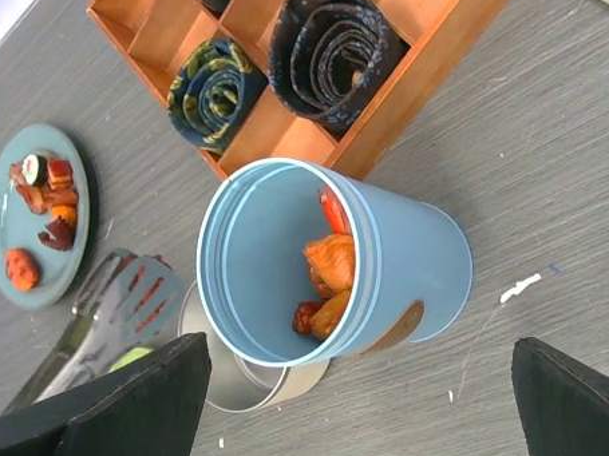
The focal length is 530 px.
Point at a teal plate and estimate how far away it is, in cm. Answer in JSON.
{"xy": [12, 225], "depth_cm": 65.3}
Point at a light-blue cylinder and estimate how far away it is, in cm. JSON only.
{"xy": [414, 257], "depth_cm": 28.5}
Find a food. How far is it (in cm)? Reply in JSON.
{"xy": [20, 265], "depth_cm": 61.6}
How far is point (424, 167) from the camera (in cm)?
38.9
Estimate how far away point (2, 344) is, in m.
0.687
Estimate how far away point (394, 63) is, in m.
0.345
